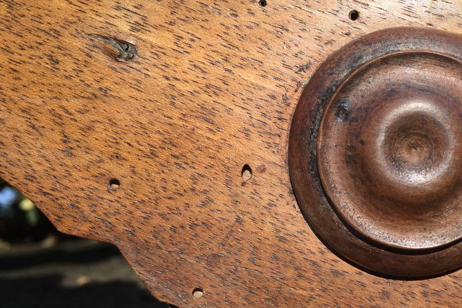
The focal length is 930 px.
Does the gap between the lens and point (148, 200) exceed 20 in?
No.
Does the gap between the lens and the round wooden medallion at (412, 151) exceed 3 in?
Yes.
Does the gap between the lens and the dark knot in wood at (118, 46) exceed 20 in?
No.
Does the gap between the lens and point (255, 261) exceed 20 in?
No.
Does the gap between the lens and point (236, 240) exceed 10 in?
No.
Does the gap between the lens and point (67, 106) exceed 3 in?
Yes.
